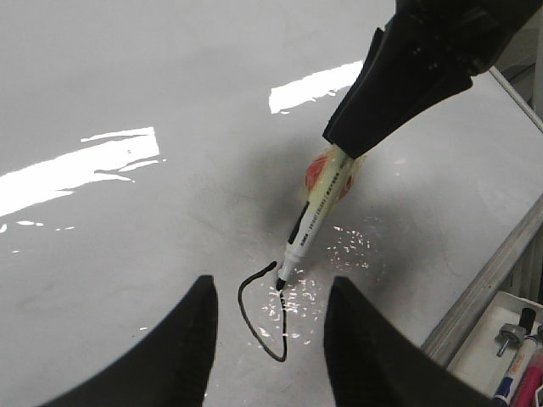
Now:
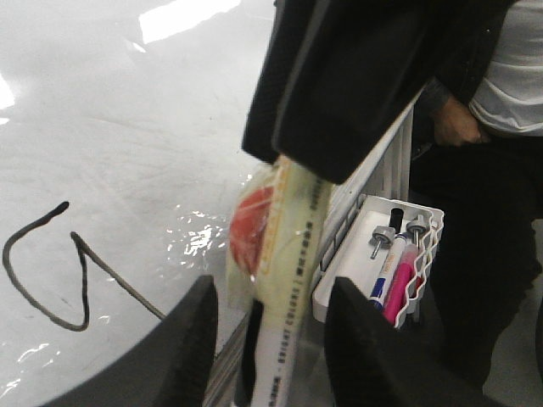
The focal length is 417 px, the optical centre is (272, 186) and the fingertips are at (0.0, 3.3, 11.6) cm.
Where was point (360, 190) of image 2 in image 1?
[498, 286]
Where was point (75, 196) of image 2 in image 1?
[280, 258]
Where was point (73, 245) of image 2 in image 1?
[278, 295]
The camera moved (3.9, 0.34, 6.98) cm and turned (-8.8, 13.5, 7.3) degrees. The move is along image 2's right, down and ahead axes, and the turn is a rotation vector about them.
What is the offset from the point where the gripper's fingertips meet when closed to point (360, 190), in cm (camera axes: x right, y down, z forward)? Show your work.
Match in image 1: (498, 286)
Lens distortion: small, but the parallax is too slight for a reliable depth
Depth by eye ≈ 34.0 cm
Right of the camera = (x - centre x) × depth / focal length = (360 - 272) × 34.0 / 417 = 7.2 cm
Down from the camera = (y - centre y) × depth / focal length = (190 - 186) × 34.0 / 417 = 0.3 cm
Offset = (right, down, depth) - fingertips = (7.2, 0.3, 34.0) - (0.0, 3.3, 11.6) = (7.2, -3.0, 22.4) cm
Between the fingers? no
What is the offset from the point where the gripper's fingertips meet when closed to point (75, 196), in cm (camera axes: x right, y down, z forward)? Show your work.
Match in image 1: (280, 258)
Lens distortion: small
With the camera's turn undone = (280, 258) rotated by (8.8, -13.5, -7.3) degrees = (186, 199)
Disparity in x = 186 - 75 = 111 px
Pixels from centre = 186 - 272 = -86 px
Depth = (focal length × move right - pixels from centre × move ahead) / disparity = (417 × 3.9 - (-86) × 6.98) / 111 = (1626.3 - (-600.28)) / 111 = 2226.58 / 111 = 20.1 cm
Right of the camera = (x - centre x) × depth / focal length = (75 - 272) × 20.1 / 417 = -9.5 cm
Down from the camera = (y - centre y) × depth / focal length = (196 - 186) × 20.1 / 417 = 0.5 cm
Offset = (right, down, depth) - fingertips = (-9.5, 0.5, 20.1) - (0.0, 3.3, 11.6) = (-9.5, -2.8, 8.5) cm
Between the fingers? no
